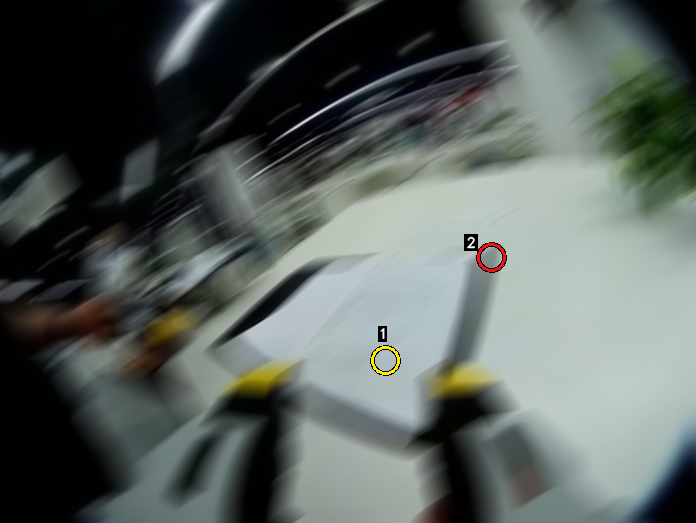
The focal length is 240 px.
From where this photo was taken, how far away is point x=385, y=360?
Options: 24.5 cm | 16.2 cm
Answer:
24.5 cm
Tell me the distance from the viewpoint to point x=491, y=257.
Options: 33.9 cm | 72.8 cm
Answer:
33.9 cm
